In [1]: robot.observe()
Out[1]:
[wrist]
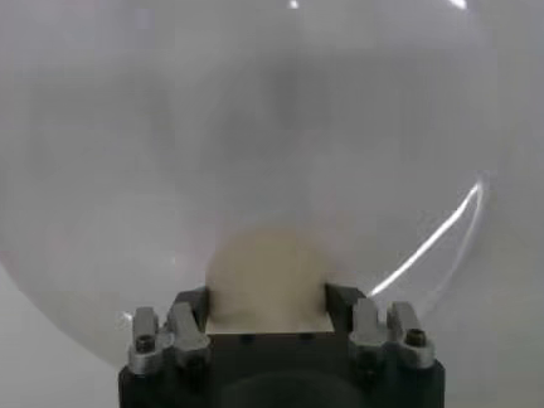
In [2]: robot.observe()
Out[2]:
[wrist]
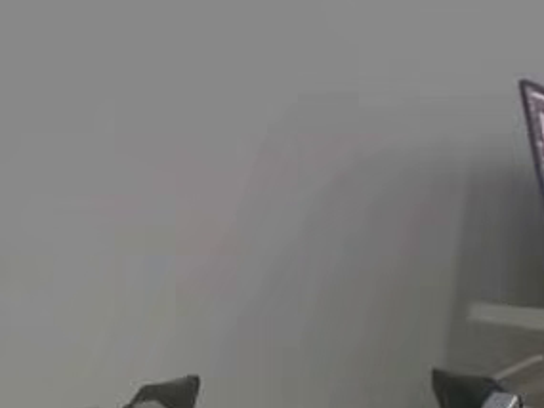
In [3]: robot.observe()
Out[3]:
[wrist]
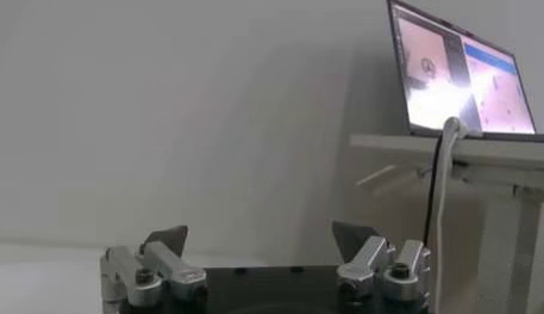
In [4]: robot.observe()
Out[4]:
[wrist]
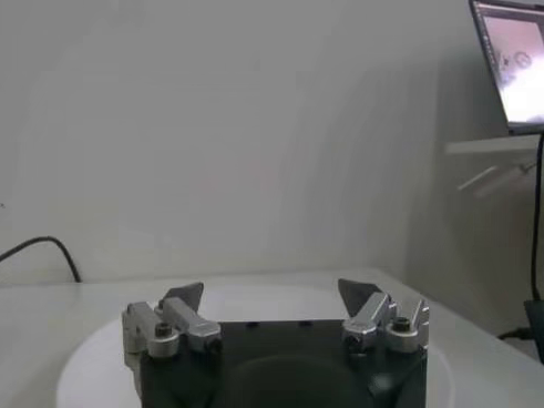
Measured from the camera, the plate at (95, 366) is 30.3cm away.
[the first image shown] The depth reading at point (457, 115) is 26.6cm.
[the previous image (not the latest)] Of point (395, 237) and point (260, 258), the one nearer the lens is point (260, 258).
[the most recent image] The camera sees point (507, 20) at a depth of 63.1cm.
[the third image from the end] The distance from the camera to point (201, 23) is 63.2cm.
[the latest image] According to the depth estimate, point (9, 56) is 54.9cm from the camera.
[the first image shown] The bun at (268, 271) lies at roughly 22.8cm from the camera.
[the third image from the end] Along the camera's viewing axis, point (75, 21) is 59.1cm out.
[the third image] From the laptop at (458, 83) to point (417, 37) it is 11.6cm.
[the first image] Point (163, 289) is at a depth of 25.2cm.
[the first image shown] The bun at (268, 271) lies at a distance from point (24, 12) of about 20.0cm.
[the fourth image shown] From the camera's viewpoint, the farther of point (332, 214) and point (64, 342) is point (332, 214).
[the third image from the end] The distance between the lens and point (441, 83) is 72.4cm.
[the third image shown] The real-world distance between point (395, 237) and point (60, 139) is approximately 63.0cm.
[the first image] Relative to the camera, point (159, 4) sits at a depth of 24.7cm.
